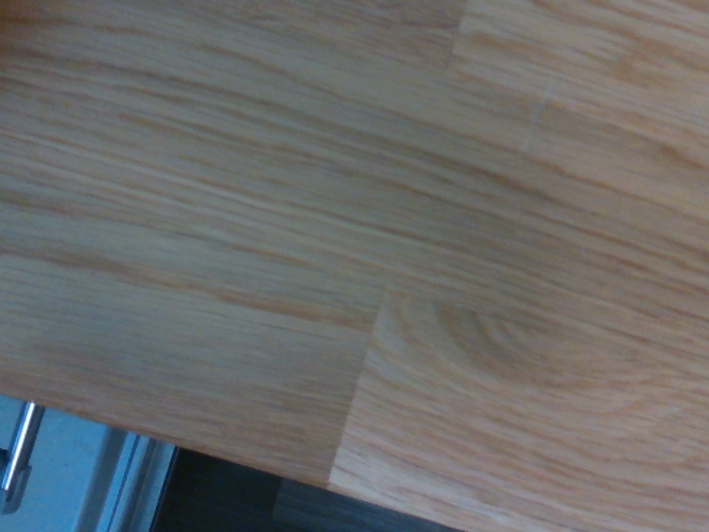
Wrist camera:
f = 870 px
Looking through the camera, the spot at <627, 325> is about 21.9 cm away.
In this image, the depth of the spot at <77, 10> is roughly 21.0 cm.
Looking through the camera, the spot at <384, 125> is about 21.3 cm away.
